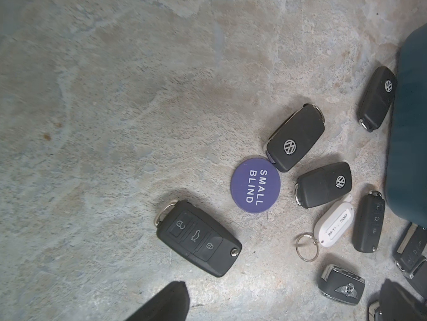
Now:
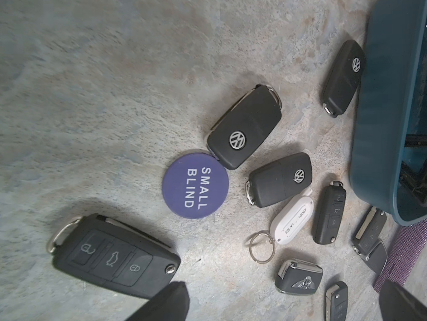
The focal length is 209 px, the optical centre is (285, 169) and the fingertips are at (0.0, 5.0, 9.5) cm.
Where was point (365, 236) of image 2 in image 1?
[407, 251]
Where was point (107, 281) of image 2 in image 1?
[190, 254]
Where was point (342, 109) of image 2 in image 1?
[377, 124]
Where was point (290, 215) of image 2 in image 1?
[332, 219]
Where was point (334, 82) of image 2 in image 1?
[369, 100]
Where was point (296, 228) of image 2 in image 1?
[338, 231]
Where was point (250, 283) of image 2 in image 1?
[295, 283]
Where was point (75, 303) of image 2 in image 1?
[163, 274]
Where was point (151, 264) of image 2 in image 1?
[221, 244]
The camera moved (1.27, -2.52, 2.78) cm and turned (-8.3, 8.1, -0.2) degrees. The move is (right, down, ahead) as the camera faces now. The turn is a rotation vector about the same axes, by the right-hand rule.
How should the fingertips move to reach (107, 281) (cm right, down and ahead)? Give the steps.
Match in image 1: (190, 254)
Lens distortion: small
With the camera's turn undone = (190, 254) rotated by (8.3, -8.1, 0.2) degrees = (157, 225)
Disparity in y = 225 − 281 = -56 px
Pixels from centre = 225 − 169 = 56 px
Depth = (focal length × move down − pixels from centre × move ahead) ÷ disparity = (209 × (-2.52) − 56 × 2.78) ÷ (-56) = (-526.68 − 155.68) ÷ (-56) = -682.36 ÷ (-56) = 12.2 cm
Right of the camera ≈ -10.3 cm
Down from the camera ≈ 6.1 cm
From the fingertips = (right, down, depth) − fingertips = (-10.3, 6.1, 12.2) − (0.0, 5.0, 9.5) = (-10.3, 1.1, 2.7) cm
If I closed now, would that point be between the fingertips? no
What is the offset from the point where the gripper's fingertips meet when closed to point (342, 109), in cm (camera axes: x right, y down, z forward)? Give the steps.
Match in image 1: (377, 124)
Lens distortion: small, but non-square pixels can throw off triangulation
Depth by eye ≈ 21.2 cm
Right of the camera ≈ 5.8 cm
Down from the camera ≈ -5.7 cm
From the fingertips = (right, down, depth) − fingertips = (5.8, -5.7, 21.2) − (0.0, 5.0, 9.5) = (5.8, -10.7, 11.7) cm
If I closed now, would that point be between the fingertips? no
